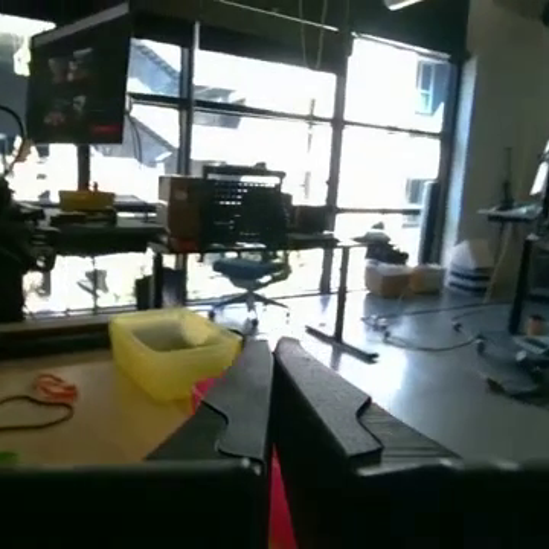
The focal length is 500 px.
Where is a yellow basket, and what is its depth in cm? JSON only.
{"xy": [78, 200], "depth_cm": 139.9}
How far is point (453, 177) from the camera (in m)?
4.81
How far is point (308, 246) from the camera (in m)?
2.85
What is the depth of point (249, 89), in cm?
390.3
